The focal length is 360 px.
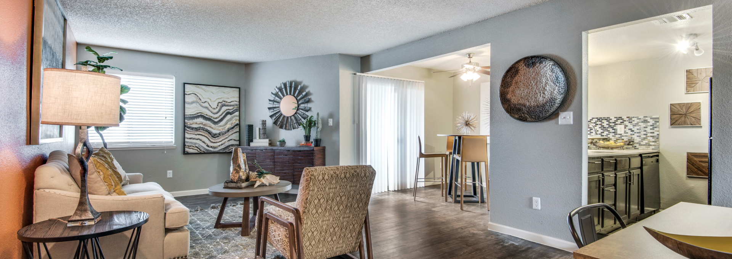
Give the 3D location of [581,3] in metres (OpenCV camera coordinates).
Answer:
(1.70, -0.99, 2.81)

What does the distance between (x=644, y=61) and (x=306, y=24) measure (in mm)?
4289

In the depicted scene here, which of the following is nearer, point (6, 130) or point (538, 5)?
point (6, 130)

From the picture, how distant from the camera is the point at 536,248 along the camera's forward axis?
2936mm

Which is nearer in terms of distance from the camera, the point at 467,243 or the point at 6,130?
the point at 6,130

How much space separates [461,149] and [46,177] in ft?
12.5

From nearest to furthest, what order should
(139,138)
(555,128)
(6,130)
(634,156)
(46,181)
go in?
1. (6,130)
2. (46,181)
3. (555,128)
4. (634,156)
5. (139,138)

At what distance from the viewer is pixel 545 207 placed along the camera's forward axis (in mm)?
3049

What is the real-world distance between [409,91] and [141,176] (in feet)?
13.1

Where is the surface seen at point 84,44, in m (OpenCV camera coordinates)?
(-3.72, -1.13, 4.70)

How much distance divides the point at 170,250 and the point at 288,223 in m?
0.99

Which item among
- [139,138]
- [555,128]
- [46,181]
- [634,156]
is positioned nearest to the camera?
[46,181]

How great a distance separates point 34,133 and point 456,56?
4.67 m

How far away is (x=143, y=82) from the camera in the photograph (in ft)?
16.8

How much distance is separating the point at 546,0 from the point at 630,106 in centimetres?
272

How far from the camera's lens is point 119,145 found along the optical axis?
4906mm

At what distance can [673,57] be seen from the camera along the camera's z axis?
14.1 ft

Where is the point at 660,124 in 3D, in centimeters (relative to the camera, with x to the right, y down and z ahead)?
(365, -6, 442)

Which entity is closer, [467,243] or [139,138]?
[467,243]

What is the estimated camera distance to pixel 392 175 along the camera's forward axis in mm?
5809

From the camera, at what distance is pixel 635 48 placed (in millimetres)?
4160

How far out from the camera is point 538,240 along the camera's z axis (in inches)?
121

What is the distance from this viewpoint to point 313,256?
2139 millimetres
